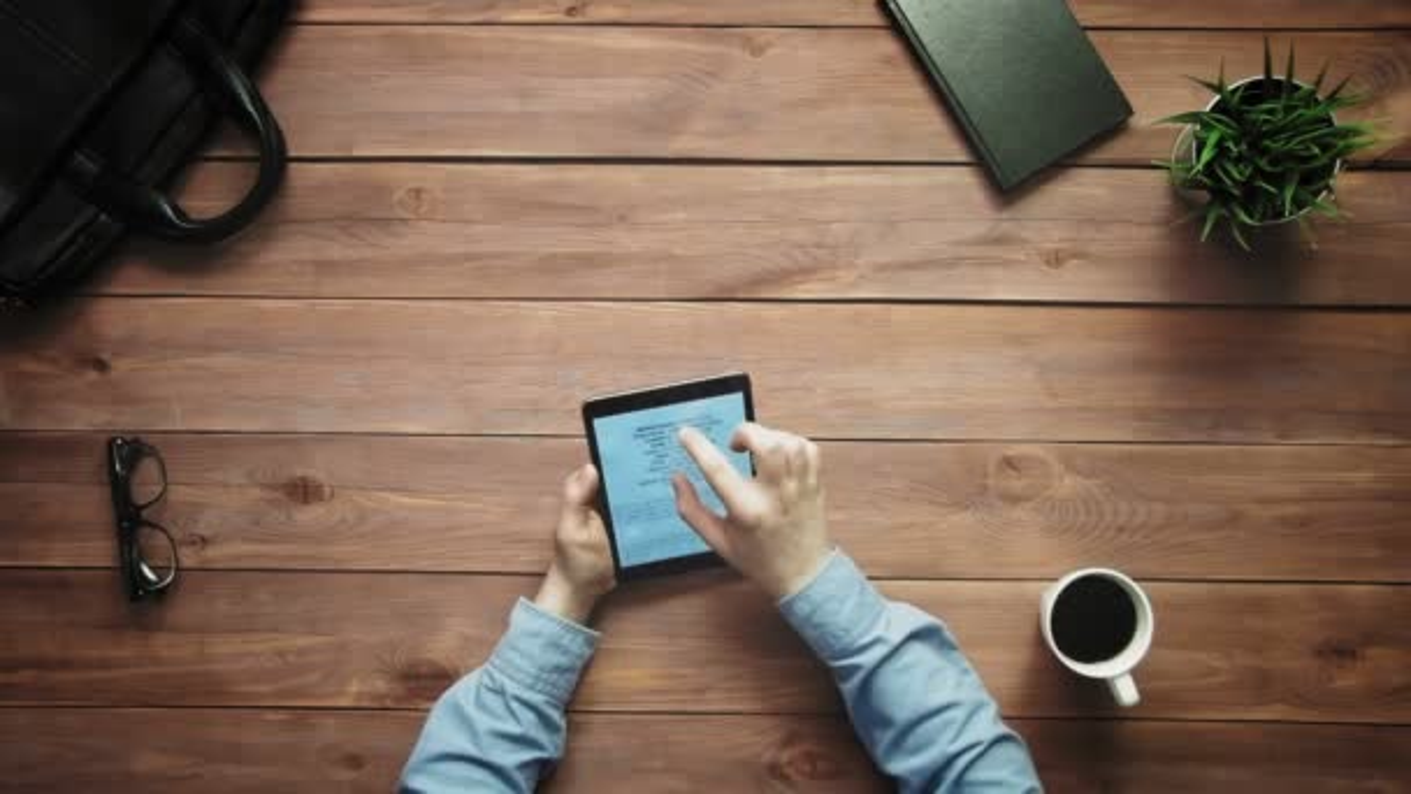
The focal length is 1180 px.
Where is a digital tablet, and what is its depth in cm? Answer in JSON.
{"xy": [653, 465], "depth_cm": 104.1}
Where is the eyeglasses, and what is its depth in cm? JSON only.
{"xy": [133, 523], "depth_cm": 109.1}
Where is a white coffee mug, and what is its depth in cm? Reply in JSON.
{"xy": [1119, 660], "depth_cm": 101.3}
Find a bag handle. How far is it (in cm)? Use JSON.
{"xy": [161, 203], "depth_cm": 105.7}
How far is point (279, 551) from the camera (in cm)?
110.5
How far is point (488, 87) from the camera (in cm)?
110.8
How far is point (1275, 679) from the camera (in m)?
1.089
